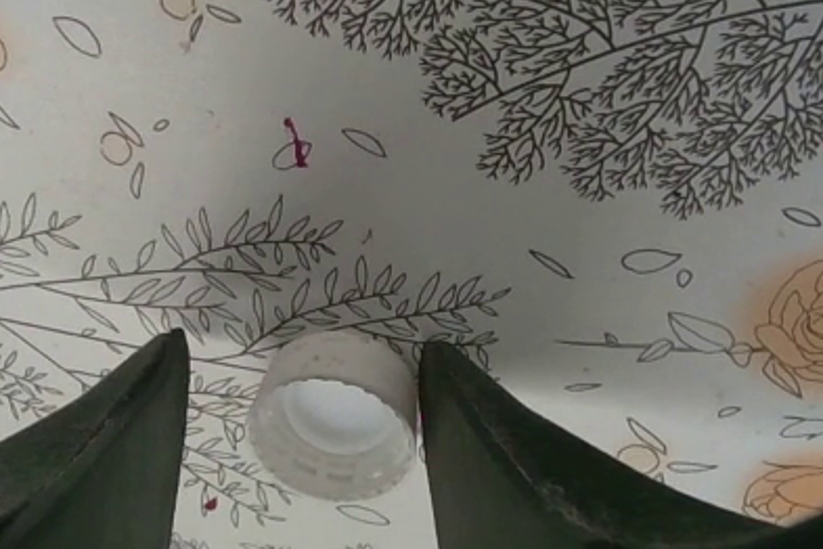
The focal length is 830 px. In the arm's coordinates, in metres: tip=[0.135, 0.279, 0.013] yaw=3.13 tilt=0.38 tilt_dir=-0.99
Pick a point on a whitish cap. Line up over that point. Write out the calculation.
Whitish cap: at (336, 420)
Where the gripper would land: (302, 354)
Error right in the picture ≈ 0.009 m
Error up in the picture ≈ -0.004 m
Picture right, in the arm's axes = (cos(yaw), sin(yaw)) = (cos(3.13), sin(3.13)) = (-1.000, 0.012)
Picture up, in the arm's axes = (-sin(yaw), cos(yaw)) = (-0.012, -1.000)
Move = error right * picture right + error up * picture up = 0.009 * (-1.000, 0.012) + (-0.004) * (-0.012, -1.000) = (-0.009, 0.004) m
New position = tip + move = (0.135, 0.279) + (-0.009, 0.004) = (0.126, 0.283) m
Length of the move = sqrt((-0.009)^2 + 0.004^2) = 0.010 m
Already lined up (within 0.02 m)? 0.010 < 0.02, so yes
